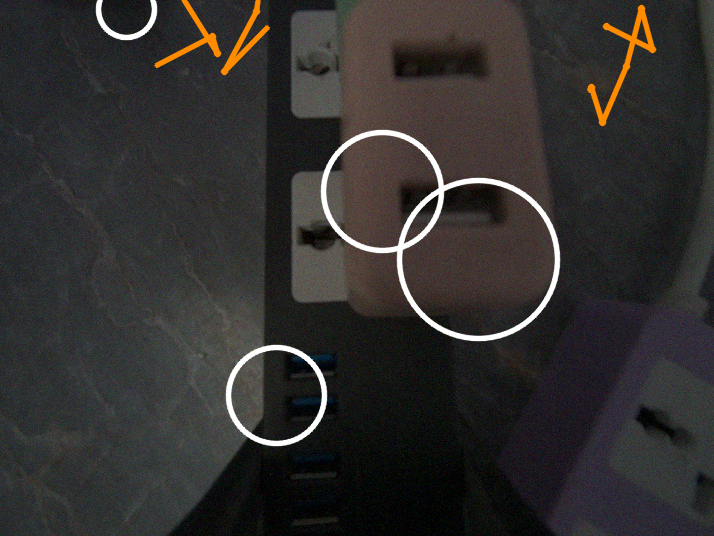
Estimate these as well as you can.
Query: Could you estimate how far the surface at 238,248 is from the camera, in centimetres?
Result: 12.5
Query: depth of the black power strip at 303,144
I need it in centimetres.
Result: 8.5
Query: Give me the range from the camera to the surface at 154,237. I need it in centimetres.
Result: 12.6
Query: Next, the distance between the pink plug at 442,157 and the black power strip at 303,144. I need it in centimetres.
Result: 5.9
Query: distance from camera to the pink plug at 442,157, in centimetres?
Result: 3.7
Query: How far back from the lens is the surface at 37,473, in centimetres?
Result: 12.6
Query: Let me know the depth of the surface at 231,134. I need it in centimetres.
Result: 12.6
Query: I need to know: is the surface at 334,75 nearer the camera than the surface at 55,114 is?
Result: yes
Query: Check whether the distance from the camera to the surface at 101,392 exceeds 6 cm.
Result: yes
